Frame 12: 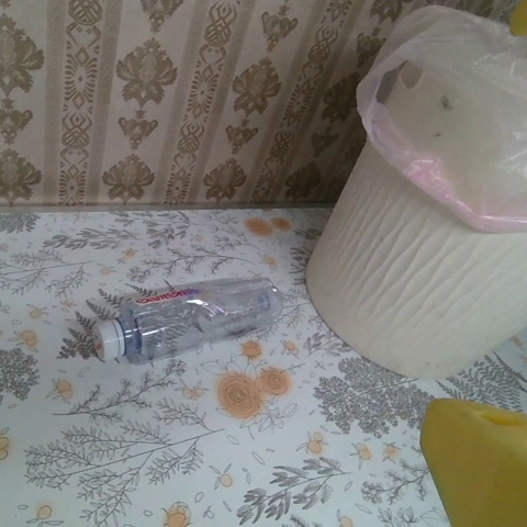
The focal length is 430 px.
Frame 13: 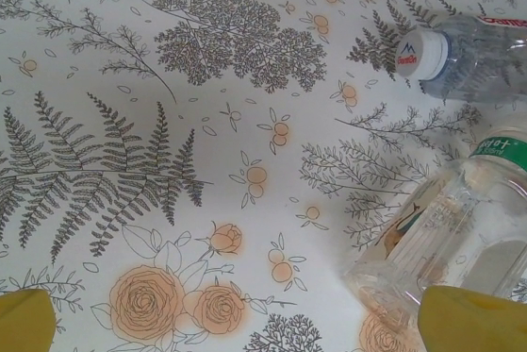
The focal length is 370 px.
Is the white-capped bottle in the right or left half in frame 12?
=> Left
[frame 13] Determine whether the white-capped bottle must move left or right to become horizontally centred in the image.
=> Left
